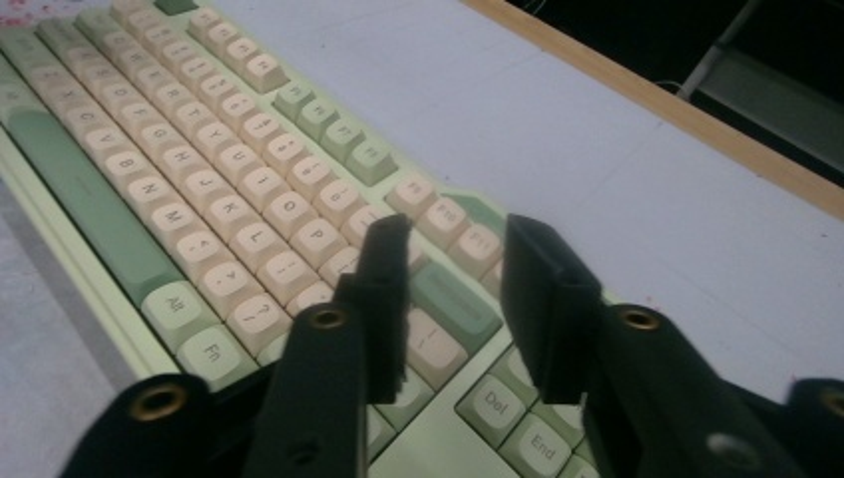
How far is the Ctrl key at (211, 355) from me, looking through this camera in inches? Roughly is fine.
The scene depth at the Ctrl key at (211, 355) is 6 inches.
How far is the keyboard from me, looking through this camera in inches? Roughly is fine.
The scene depth at the keyboard is 7 inches.
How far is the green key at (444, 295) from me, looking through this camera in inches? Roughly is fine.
The scene depth at the green key at (444, 295) is 6 inches.
